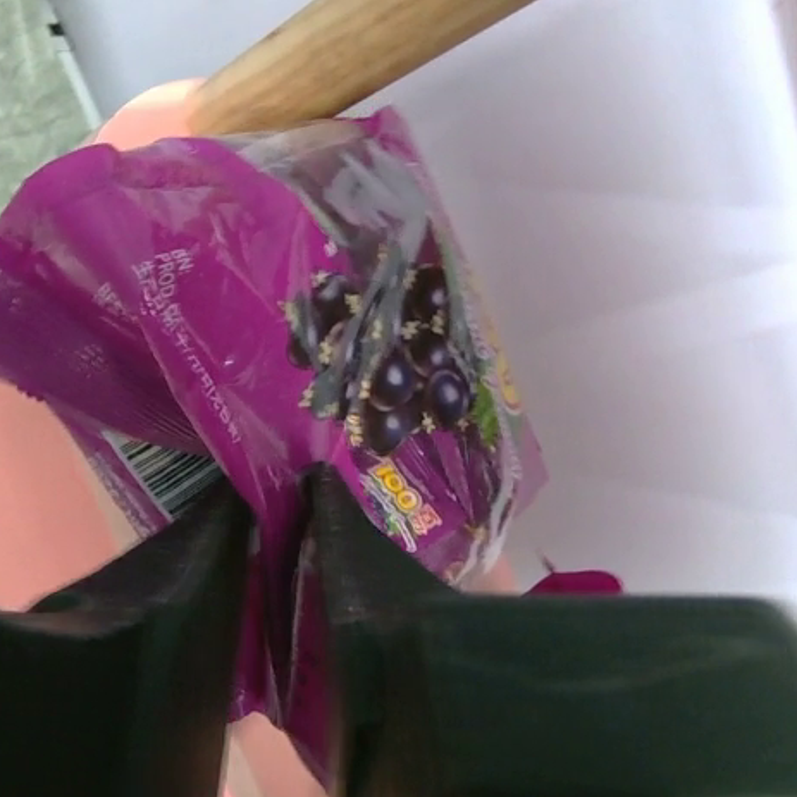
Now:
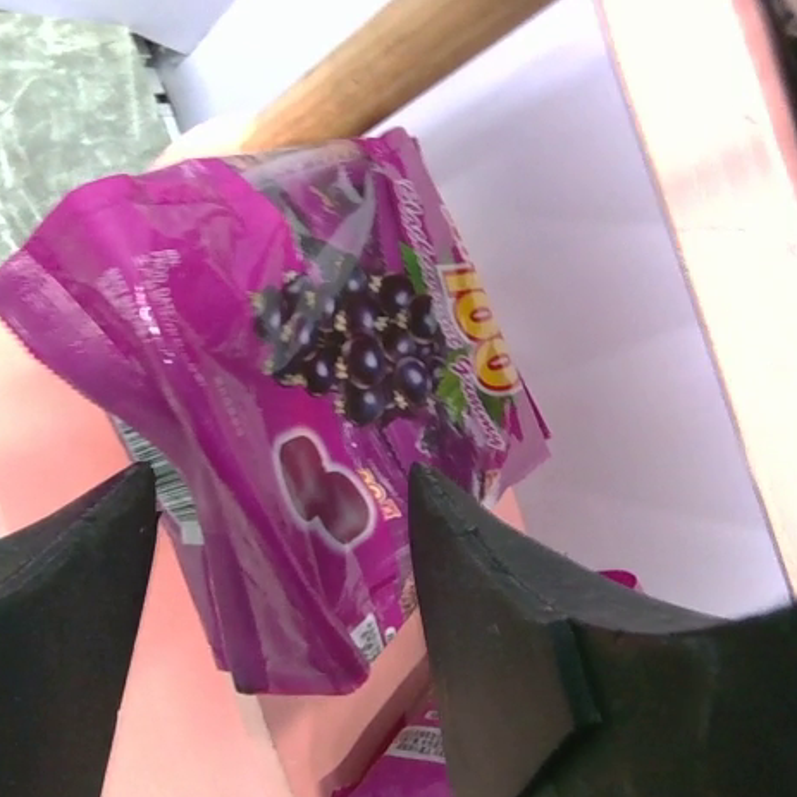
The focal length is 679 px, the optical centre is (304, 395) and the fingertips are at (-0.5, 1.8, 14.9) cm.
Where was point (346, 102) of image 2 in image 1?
[325, 77]
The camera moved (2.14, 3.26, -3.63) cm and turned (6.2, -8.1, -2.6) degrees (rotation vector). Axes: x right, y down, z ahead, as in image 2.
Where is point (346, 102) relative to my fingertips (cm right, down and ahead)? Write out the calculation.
In image 1: (325, 77)
Lens distortion: small
Without the rotation = (325, 77) rotated by (-6.2, 8.1, 2.6) degrees = (432, 162)
Disparity in x = 432 - 346 = 86 px
Pixels from centre = 432 - 304 = 128 px
Depth = (focal length * move right - pixels from centre * move ahead) / disparity = (679 * 2.14 - 128 * (-3.63)) / 86 = (1453.06 - (-464.64)) / 86 = 1917.7 / 86 = 22.3 cm
Right of the camera = (x - centre x) * depth / focal length = (346 - 304) * 22.3 / 679 = 1.4 cm
Down from the camera = (y - centre y) * depth / focal length = (102 - 395) * 22.3 / 679 = -9.6 cm
From the fingertips = (right, down, depth) - fingertips = (1.4, -9.6, 22.3) - (-0.5, 1.8, 14.9) = (1.9, -11.4, 7.4) cm
Would the fingertips close on that exact spot? no
